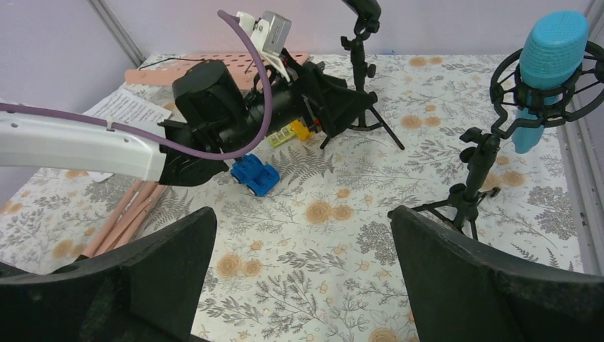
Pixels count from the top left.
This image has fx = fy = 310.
**If a box is put right beside the small black tripod near (478,156) on its right-hand side in the picture, is it horizontally closer to the small blue toy near (256,174) than the small black tripod near (478,156) is?**
No.

**If the small blue toy near (256,174) rolls and bumps the small black tripod near (478,156), does the small black tripod near (478,156) get pushed left or right as the camera sees it?**
Right.

